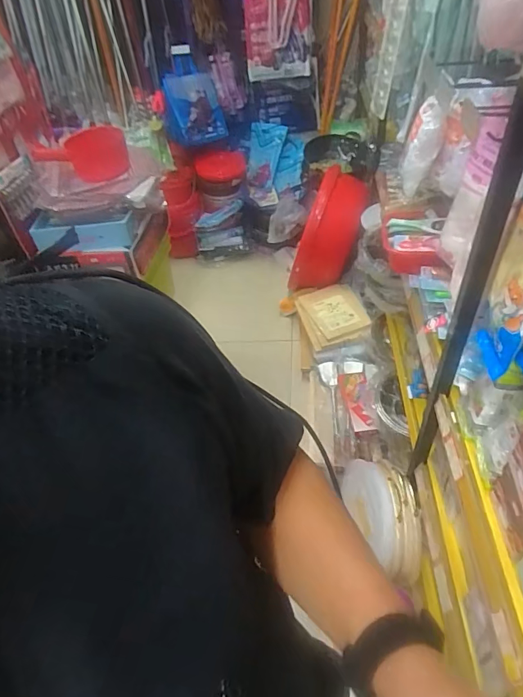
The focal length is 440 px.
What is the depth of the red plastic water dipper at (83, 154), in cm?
132.1
